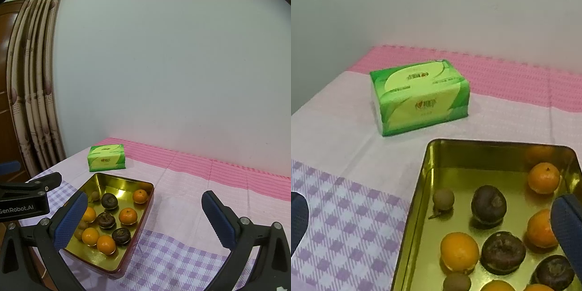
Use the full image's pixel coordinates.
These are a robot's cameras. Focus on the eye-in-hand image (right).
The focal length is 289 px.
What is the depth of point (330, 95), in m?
0.52
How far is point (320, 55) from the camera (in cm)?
79.6
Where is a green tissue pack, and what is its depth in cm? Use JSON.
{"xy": [419, 97], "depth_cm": 39.4}
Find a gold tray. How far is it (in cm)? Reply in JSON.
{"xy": [423, 262], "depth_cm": 25.5}
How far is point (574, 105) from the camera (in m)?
0.46
